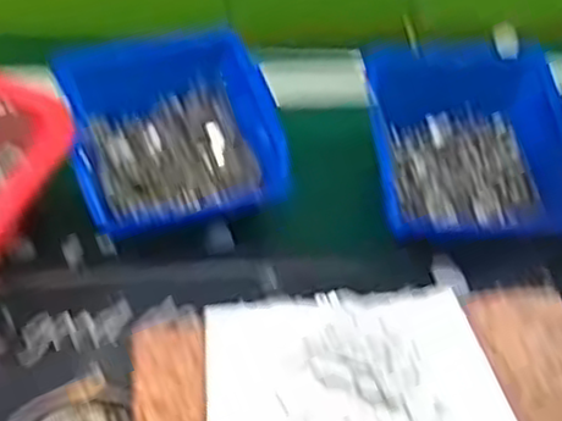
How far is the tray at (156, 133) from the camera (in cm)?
55.5
